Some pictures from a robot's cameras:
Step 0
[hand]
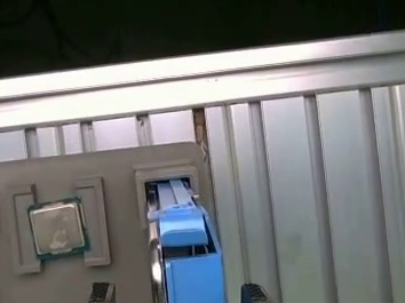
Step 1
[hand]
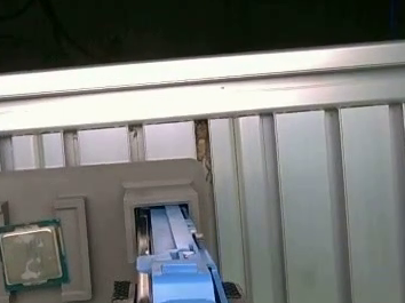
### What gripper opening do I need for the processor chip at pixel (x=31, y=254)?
Roughly 0.037 m.

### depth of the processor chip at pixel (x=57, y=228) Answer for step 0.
Approximately 0.302 m.

